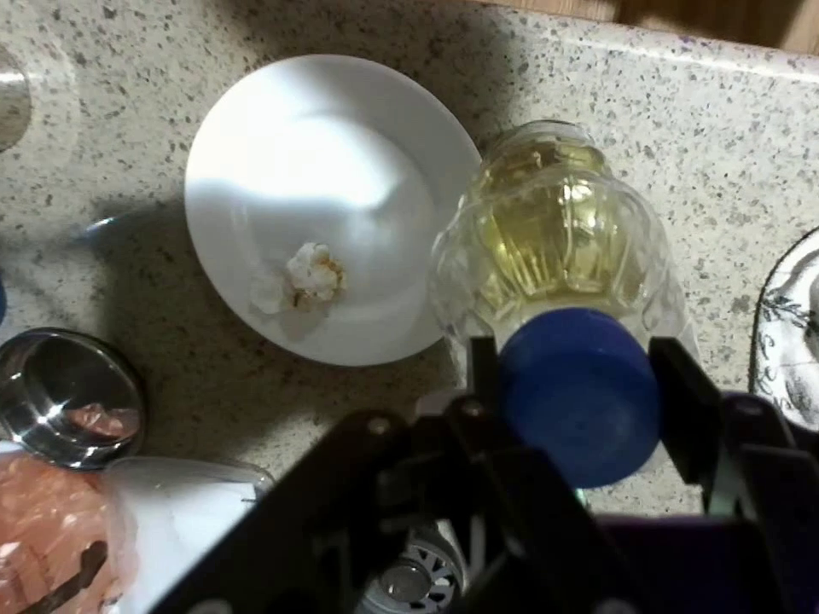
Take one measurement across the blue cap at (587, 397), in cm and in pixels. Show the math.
True span ≈ 4.6 cm
Edges: (520, 326), (647, 461)
Span in the image = √((647 − 520)² + (461 − 326)²) = 185 px
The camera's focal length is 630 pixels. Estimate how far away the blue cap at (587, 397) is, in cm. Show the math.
Depth = focal length × true span ÷ span in the image = 630 × 4.6 ÷ 185 = 15.7 cm
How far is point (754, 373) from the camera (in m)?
0.46
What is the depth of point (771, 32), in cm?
116.4
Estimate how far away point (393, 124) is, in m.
0.42
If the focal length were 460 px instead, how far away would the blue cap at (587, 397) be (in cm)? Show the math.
Depth = focal length × true span ÷ span in the image = 460 × 4.6 ÷ 185 = 11.4 cm
